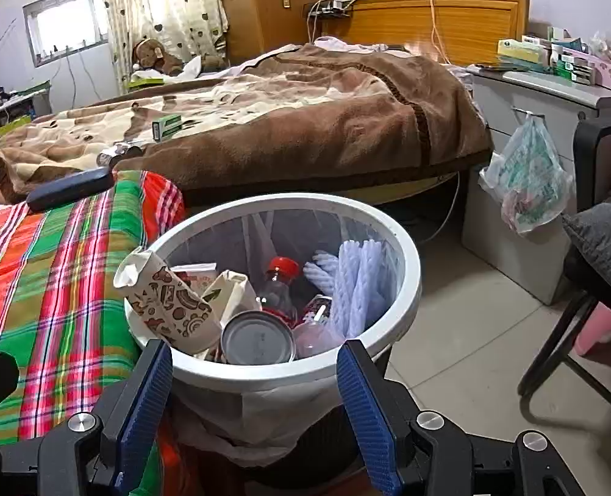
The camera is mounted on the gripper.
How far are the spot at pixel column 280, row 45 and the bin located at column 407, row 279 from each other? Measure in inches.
85.3 in
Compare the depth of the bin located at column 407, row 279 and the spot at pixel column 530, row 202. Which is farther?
the spot at pixel column 530, row 202
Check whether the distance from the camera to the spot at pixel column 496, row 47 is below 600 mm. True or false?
false
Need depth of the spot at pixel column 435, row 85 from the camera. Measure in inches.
38.5 in
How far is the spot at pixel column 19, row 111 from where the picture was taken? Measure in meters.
1.852 m
